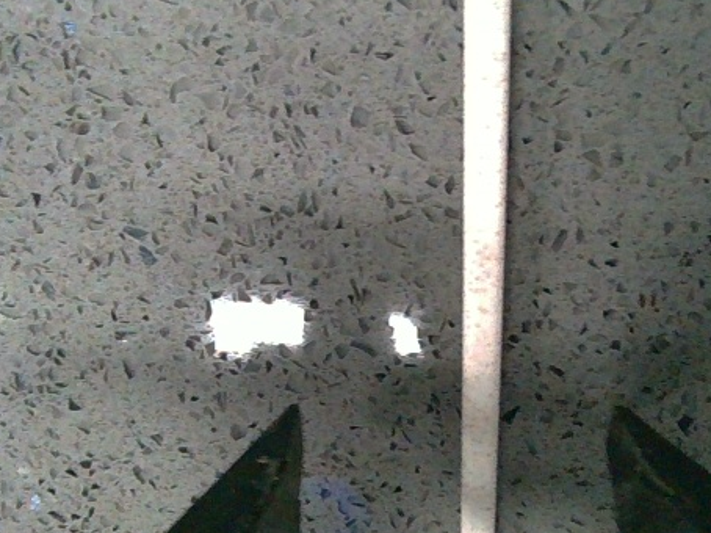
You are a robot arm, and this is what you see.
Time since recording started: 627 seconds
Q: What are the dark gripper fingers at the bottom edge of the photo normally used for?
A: They are normally used for grasping and holding objects.
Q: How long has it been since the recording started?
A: It has been 627 seconds since the recording started.
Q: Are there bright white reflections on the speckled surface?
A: Yes, there are bright white reflections on the speckled surface.
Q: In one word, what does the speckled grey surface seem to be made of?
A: Terrazzo
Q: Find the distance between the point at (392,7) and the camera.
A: 0.097 meters
